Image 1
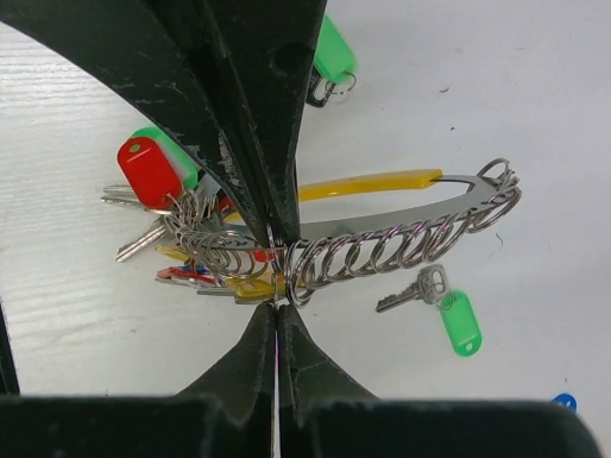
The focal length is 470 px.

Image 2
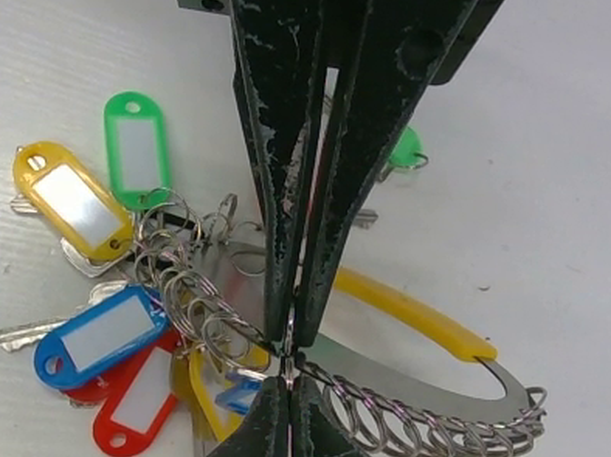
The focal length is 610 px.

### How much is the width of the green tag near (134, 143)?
2.4 cm.

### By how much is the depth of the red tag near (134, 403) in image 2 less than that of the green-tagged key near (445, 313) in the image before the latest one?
9.1 cm.

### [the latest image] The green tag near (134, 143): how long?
4.7 cm.

